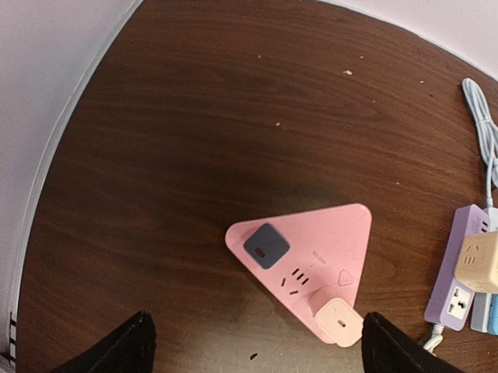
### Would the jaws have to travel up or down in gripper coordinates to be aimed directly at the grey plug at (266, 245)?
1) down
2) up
1

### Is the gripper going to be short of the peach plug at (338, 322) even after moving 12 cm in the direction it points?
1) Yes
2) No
2

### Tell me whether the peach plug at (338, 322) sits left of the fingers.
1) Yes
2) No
2

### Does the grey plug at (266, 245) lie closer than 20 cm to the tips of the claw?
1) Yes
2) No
1

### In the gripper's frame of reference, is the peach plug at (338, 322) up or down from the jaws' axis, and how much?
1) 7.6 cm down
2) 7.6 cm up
1

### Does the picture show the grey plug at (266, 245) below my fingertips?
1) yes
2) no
2

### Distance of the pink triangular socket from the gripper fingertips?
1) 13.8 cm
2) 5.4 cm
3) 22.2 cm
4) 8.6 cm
1

